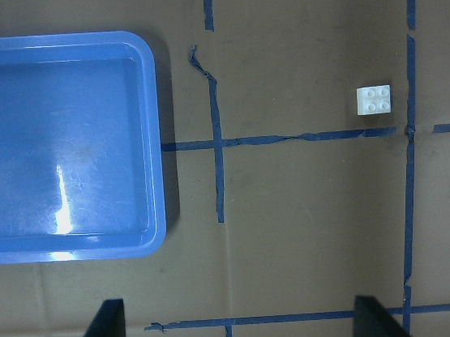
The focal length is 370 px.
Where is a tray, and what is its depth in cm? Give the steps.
Location: (45, 138)
Endpoints: (46, 35), (58, 261)
Apparent span = sqrt((58 - 46)^2 + (261 - 35)^2) = 226 px
Actual span ≈ 26.5 cm
Distance from the camera = focal length * actual span / apparent span = 370 * 26.5 / 226 = 43.4 cm
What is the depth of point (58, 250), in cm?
45.9
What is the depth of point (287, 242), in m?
0.482
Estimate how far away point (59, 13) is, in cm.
44.1
